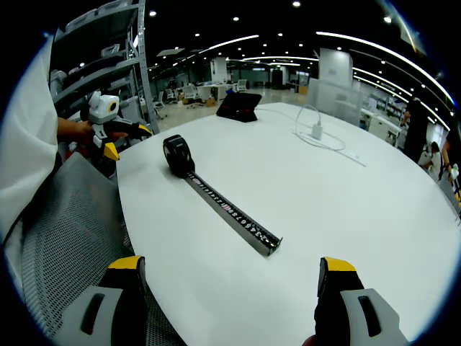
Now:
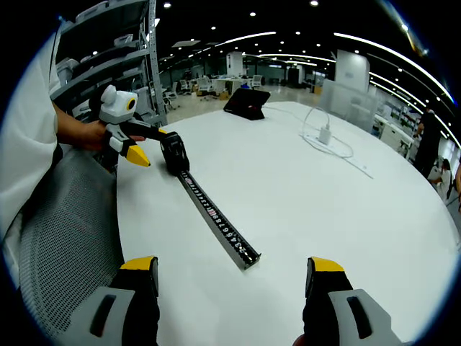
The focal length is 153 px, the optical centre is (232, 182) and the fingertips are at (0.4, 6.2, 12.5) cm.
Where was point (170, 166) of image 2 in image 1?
[174, 168]
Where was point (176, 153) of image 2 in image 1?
[182, 155]
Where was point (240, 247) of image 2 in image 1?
[261, 235]
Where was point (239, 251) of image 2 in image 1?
[260, 239]
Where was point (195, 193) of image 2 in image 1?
[206, 192]
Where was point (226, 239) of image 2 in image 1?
[246, 230]
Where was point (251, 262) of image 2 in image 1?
[273, 247]
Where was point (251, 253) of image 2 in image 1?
[271, 240]
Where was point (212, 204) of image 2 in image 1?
[225, 200]
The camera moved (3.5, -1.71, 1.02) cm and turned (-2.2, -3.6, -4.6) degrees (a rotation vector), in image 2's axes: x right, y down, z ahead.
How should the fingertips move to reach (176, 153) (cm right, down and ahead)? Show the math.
Same point in image 1: (182, 155)
Lens distortion: small
Corrected for the turn = (182, 155) rotated by (2.2, 3.6, 4.6) degrees = (195, 146)
Shift in x = 195 - 176 = 19 px
Pixels from centre = 195 - 232 = -37 px
Depth = (focal length * move right - pixels from centre * move ahead) / shift = (153 * 3.5 - (-37) * 1.02) / 19 = (535.5 - (-37.74)) / 19 = 573.24 / 19 = 30.2 cm
Right of the camera ~ -11.8 cm
Down from the camera ~ -6.1 cm
From the fingertips = (right, down, depth) - fingertips = (-11.8, -6.1, 30.2) - (0.4, 6.2, 12.5) = (-12.2, -12.3, 17.7) cm
If I closed now, would that point be between the fingertips? no
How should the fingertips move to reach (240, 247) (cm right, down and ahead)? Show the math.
Same point in image 1: (261, 235)
Lens distortion: small
Corrected for the turn = (261, 235) rotated by (2.2, 3.6, 4.6) degrees = (267, 232)
Shift in x = 267 - 240 = 27 px
Pixels from centre = 267 - 232 = 35 px
Depth = (focal length * move right - pixels from centre * move ahead) / shift = (153 * 3.5 - 35 * 1.02) / 27 = (535.5 - 35.7) / 27 = 499.8 / 27 = 18.5 cm
Right of the camera ~ 1.1 cm
Down from the camera ~ 8.4 cm
From the fingertips = (right, down, depth) - fingertips = (1.1, 8.4, 18.5) - (0.4, 6.2, 12.5) = (0.7, 2.2, 6.0) cm
If I closed now, would that point be between the fingertips? no
